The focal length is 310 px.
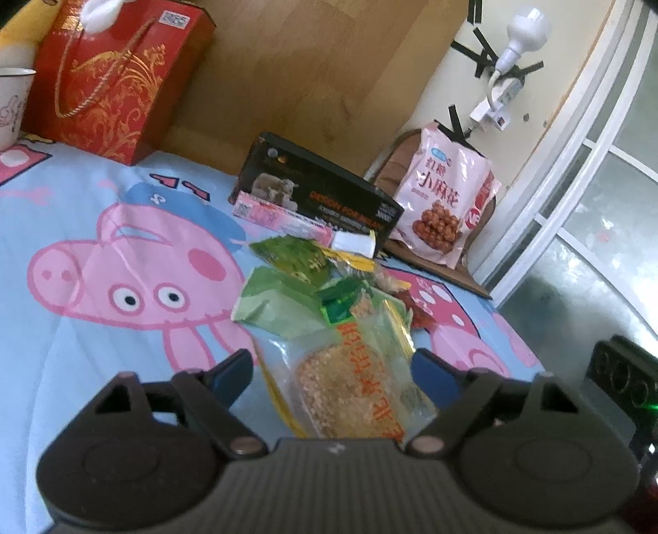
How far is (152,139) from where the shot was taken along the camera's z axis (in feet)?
1.01

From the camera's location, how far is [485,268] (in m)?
0.77

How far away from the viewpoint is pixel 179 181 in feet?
0.99

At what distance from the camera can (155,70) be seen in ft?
0.73

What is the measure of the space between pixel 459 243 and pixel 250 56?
51.5cm

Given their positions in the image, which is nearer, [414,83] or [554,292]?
[414,83]

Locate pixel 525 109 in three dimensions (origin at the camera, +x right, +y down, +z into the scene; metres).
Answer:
(0.463, -0.425, 0.559)

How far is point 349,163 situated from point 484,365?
397 mm

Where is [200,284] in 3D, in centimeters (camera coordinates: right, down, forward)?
(-9.3, 0.1, 19.6)

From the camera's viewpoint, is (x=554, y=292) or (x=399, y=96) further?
(x=554, y=292)

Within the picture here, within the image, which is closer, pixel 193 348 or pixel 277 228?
pixel 193 348

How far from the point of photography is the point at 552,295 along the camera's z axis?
594 millimetres

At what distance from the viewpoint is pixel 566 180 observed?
60.2 centimetres

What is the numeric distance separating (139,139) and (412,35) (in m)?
0.44

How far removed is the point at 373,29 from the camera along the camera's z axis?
357 millimetres

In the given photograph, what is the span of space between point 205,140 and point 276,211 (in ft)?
0.69

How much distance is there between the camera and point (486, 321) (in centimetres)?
48.7
